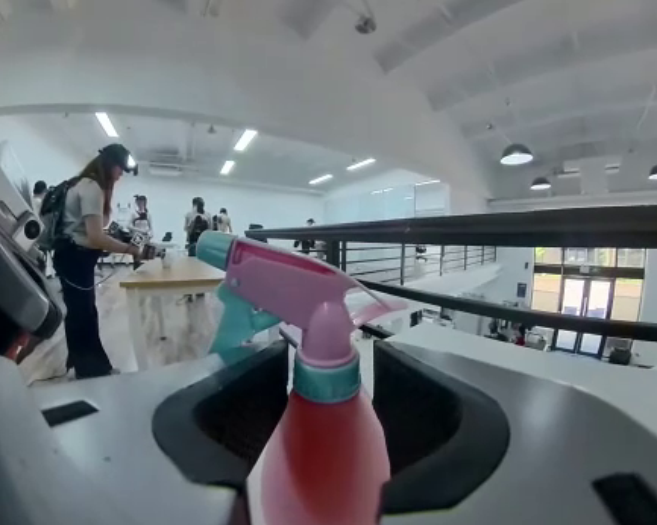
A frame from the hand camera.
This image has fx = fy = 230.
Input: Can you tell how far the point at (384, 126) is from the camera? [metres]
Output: 3.25 metres
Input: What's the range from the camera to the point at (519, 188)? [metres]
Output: 5.28 metres
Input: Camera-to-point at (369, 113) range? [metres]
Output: 3.05 metres
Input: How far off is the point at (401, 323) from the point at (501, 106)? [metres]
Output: 4.64 metres
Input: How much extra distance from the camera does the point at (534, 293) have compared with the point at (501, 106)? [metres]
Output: 2.19 metres
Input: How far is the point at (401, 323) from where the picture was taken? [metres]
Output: 3.78 metres
